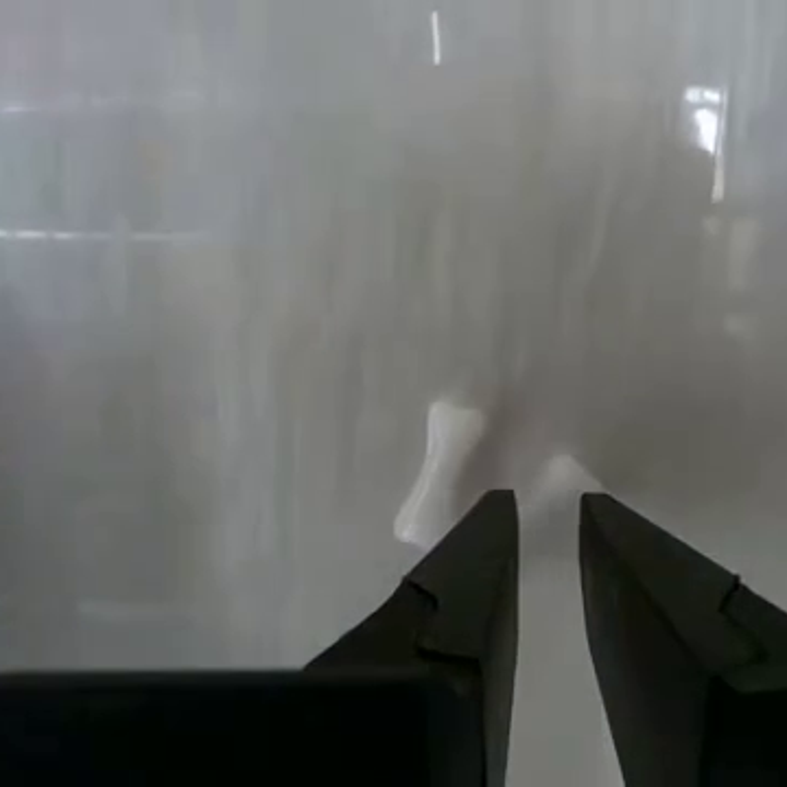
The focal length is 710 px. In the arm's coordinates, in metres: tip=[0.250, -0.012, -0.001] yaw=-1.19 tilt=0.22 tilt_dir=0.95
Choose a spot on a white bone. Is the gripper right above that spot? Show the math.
White bone: at (433, 473)
Spot straight below the gripper: (551, 510)
Error right in the picture ≈ -0.019 m
Error up in the picture ≈ 0.007 m
Picture right, in the arm's axes = (cos(yaw), sin(yaw)) = (cos(-1.19), sin(-1.19)) = (0.372, -0.928)
Picture up, in the arm's axes = (-sin(yaw), cos(yaw)) = (0.928, 0.372)
Move = error right × picture right + error up × picture up = -0.019 × (0.372, -0.928) + 0.007 × (0.928, 0.372) = (-0.001, 0.020) m
New position = tip + move = (0.250, -0.012) + (-0.001, 0.020) = (0.249, 0.008) m
Length of the move = √((-0.001)² + 0.020²) = 0.02002 m
Lined up (within 0.02 m)? 0.02002 ≥ 0.02, so no
